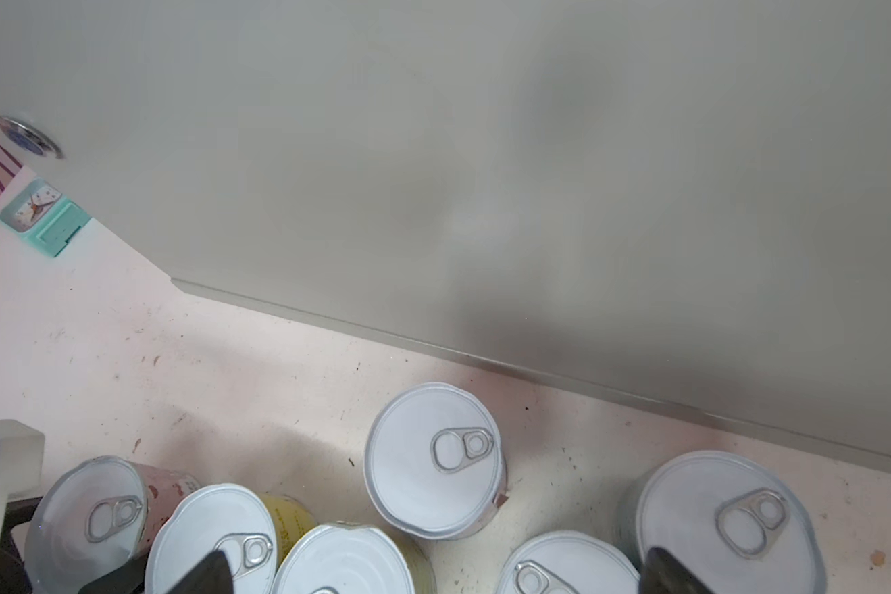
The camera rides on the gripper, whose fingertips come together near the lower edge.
- lateral correction for the pink-labelled can @ [105, 509]: 18.4cm to the left
- end effector to the pink-labelled can @ [105, 509] axial: 12.8cm
